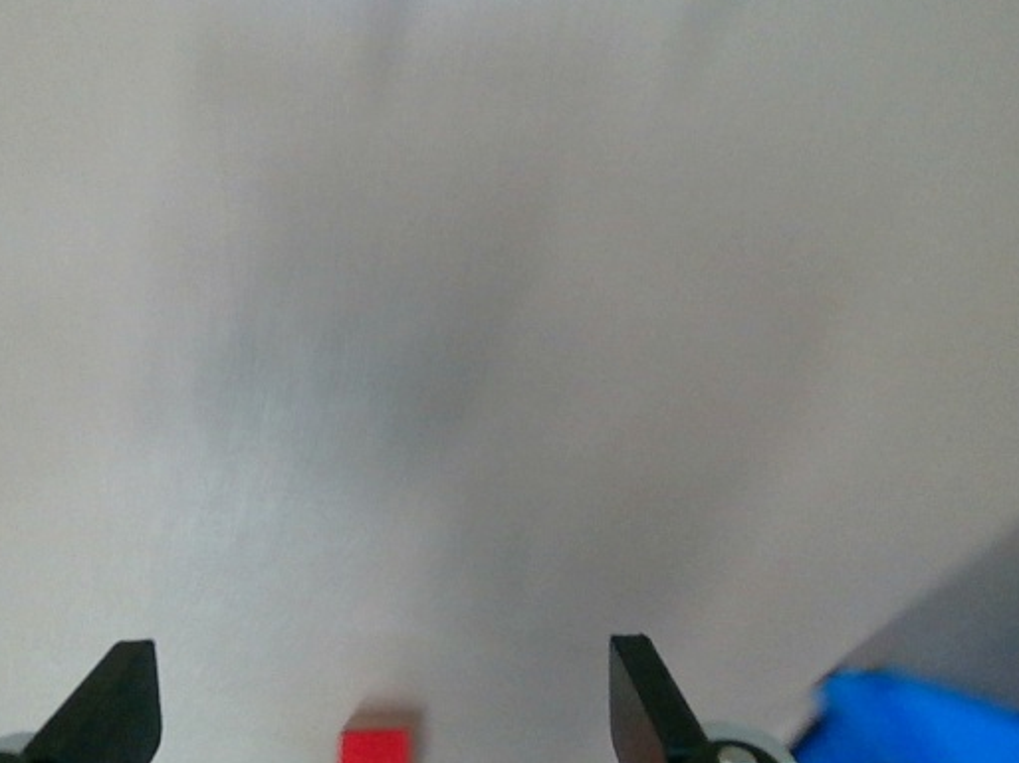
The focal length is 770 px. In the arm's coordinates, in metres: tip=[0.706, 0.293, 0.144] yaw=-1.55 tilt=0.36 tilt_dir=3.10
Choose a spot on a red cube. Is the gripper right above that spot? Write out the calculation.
Red cube: at (375, 758)
Where the gripper would land: (411, 356)
Gap right in the picture ~ -0.022 m
Gap up in the picture ~ -0.221 m
Picture right, in the arm's axes = (cos(yaw), sin(yaw)) = (cos(-1.55), sin(-1.55)) = (0.021, -1.000)
Picture up, in the arm's axes = (-sin(yaw), cos(yaw)) = (1.000, 0.021)
Move = gap right * picture right + gap up * picture up = -0.022 * (0.021, -1.000) + (-0.221) * (1.000, 0.021) = (-0.221, 0.017) m
New position = tip + move = (0.706, 0.293) + (-0.221, 0.017) = (0.485, 0.310) m
Distance to move = sqrt((-0.221)**2 + 0.017**2) = 0.222 m
Lined up (within 0.02 m)? 0.222 >= 0.02, so no
